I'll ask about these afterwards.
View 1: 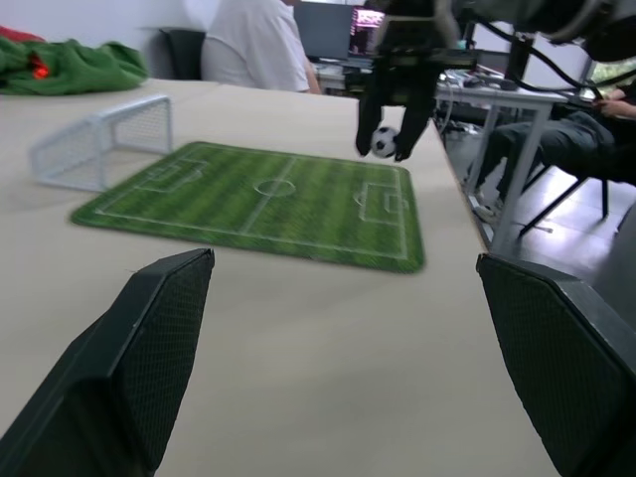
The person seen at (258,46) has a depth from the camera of 113 cm.
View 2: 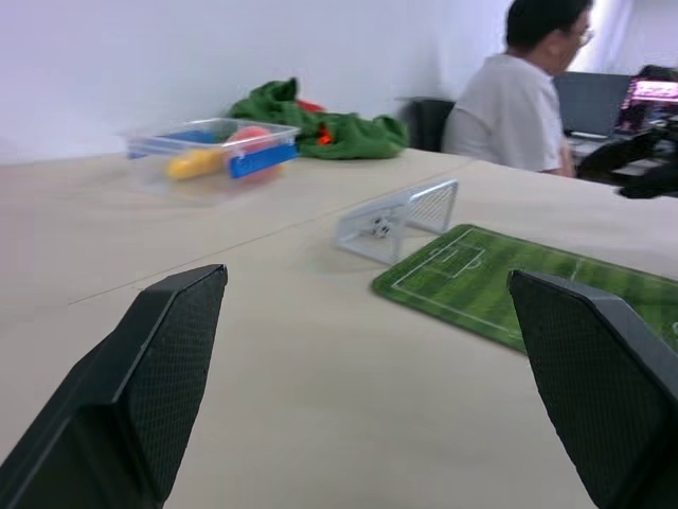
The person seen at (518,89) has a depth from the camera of 112 cm.
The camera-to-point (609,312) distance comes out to 7 cm.
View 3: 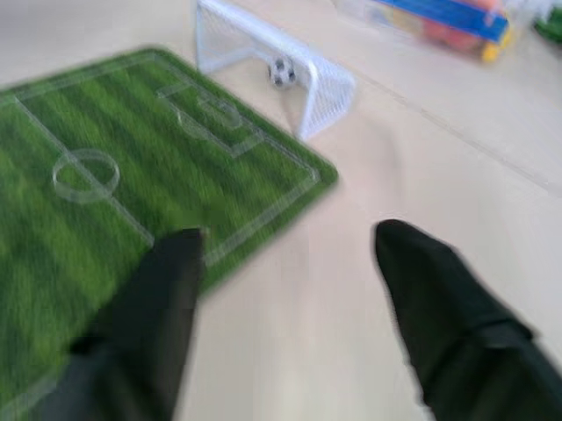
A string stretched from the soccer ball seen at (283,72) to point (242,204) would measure 14 cm.
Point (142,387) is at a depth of 6 cm.
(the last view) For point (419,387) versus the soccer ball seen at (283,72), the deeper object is the soccer ball seen at (283,72).
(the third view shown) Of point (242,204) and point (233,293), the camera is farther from point (242,204).
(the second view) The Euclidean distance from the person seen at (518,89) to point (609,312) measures 122 cm.
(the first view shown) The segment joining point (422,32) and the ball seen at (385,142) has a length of 9 cm.
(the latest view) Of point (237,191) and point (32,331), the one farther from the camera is point (237,191).
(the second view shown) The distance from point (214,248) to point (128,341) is 30 cm.
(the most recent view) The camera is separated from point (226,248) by 18 cm.
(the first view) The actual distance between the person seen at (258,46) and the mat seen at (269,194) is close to 98 cm.
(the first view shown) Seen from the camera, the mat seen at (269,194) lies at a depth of 31 cm.
